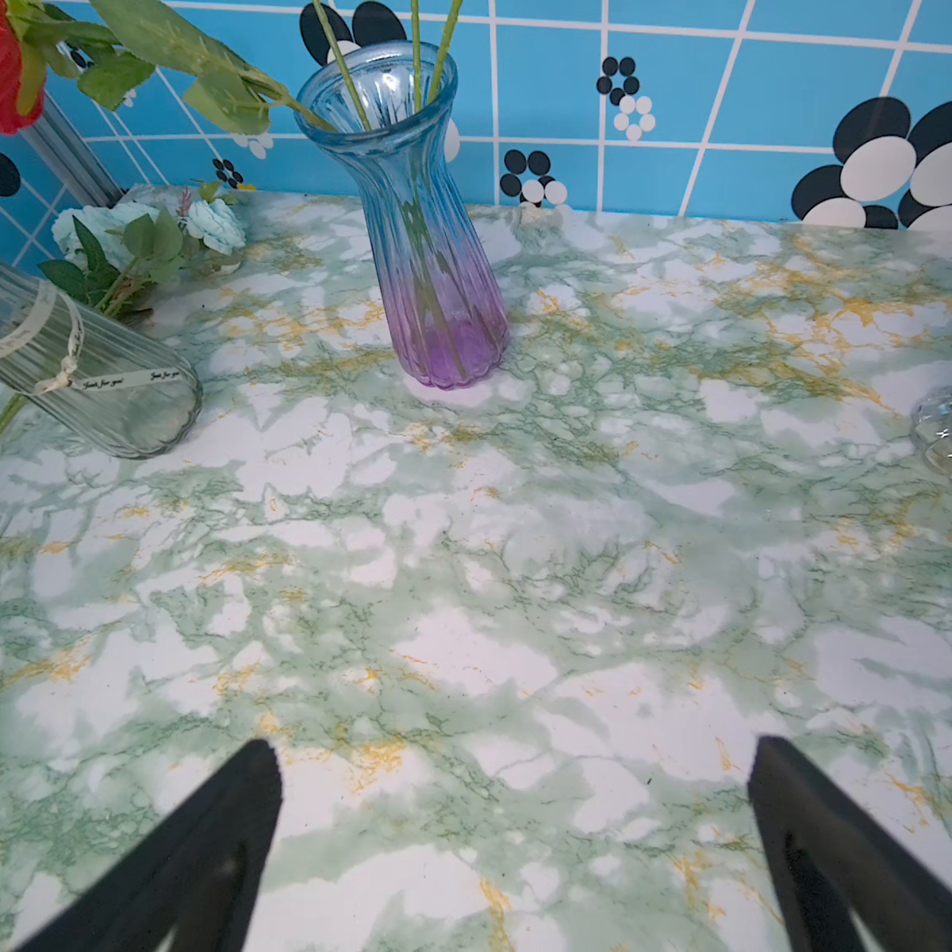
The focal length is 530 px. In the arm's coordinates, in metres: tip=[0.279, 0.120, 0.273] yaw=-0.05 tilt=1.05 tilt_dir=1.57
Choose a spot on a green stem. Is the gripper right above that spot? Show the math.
Green stem: pixel (352, 87)
Spot straight below the gripper: (547, 820)
Offset right in the image ≈ -0.101 m
Offset up in the image ≈ 0.359 m
Image right, in the arm's axes = (cos(yaw), sin(yaw)) = (cos(-0.05), sin(-0.05)) = (0.999, -0.050)
Image up, in the arm's axes = (-sin(yaw), cos(yaw)) = (0.050, 0.999)
Move = offset right * image right + offset up * image up = -0.101 * (0.999, -0.050) + 0.359 * (0.050, 0.999) = (-0.083, 0.364) m
Target = tip + move = (0.279, 0.120) + (-0.083, 0.364) = (0.196, 0.484) m
Length of the move = sqrt((-0.083)^2 + 0.364^2) = 0.373 m
Lined up (within 0.02 m)? 0.373 >= 0.02, so no
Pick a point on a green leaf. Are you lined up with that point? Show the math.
Green leaf: pixel (119, 71)
Spot straight below the gripper: (547, 820)
Offset right in the image ≈ -0.206 m
Offset up in the image ≈ 0.306 m
Image right, in the arm's axes = (cos(yaw), sin(yaw)) = (cos(-0.05), sin(-0.05)) = (0.999, -0.050)
Image up, in the arm's axes = (-sin(yaw), cos(yaw)) = (0.050, 0.999)
Move = offset right * image right + offset up * image up = -0.206 * (0.999, -0.050) + 0.306 * (0.050, 0.999) = (-0.190, 0.316) m
Target = tip + move = (0.279, 0.120) + (-0.190, 0.316) = (0.089, 0.436) m
Length of the move = sqrt((-0.190)^2 + 0.316^2) = 0.369 m
Lined up (within 0.02 m)? 0.369 >= 0.02, so no
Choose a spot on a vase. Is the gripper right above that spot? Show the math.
Vase: pixel (447, 319)
Spot straight below the gripper: (547, 820)
Offset right in the image ≈ -0.062 m
Offset up in the image ≈ 0.310 m
Image right, in the arm's axes = (cos(yaw), sin(yaw)) = (cos(-0.05), sin(-0.05)) = (0.999, -0.050)
Image up, in the arm's axes = (-sin(yaw), cos(yaw)) = (0.050, 0.999)
Move = offset right * image right + offset up * image up = -0.062 * (0.999, -0.050) + 0.310 * (0.050, 0.999) = (-0.046, 0.313) m
Target = tip + move = (0.279, 0.120) + (-0.046, 0.313) = (0.233, 0.433) m
Length of the move = sqrt((-0.046)^2 + 0.313^2) = 0.316 m
Lined up (within 0.02 m)? 0.316 >= 0.02, so no
